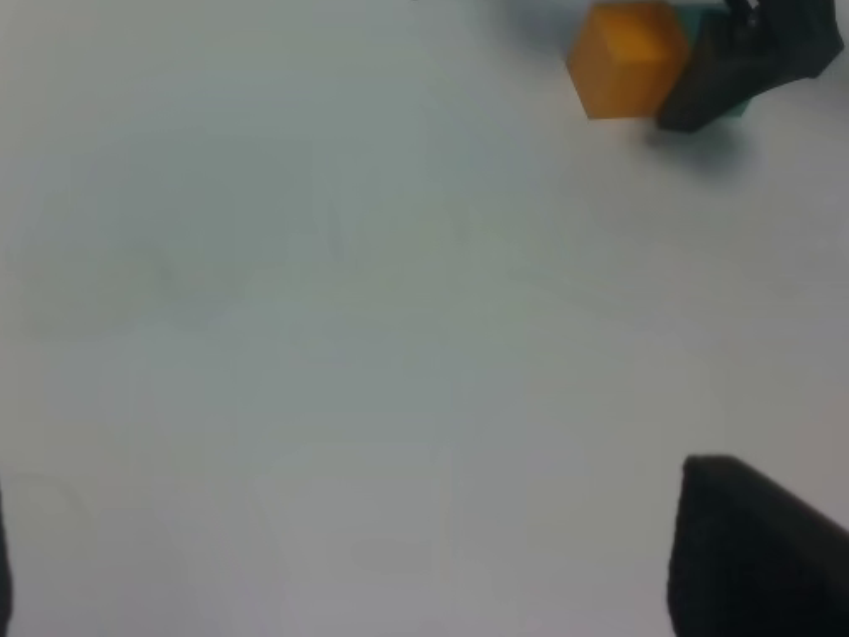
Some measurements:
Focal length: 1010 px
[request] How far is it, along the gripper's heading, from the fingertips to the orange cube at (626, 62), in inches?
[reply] 14.1 inches
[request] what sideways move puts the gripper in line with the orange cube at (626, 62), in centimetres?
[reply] 13.8 centimetres to the right
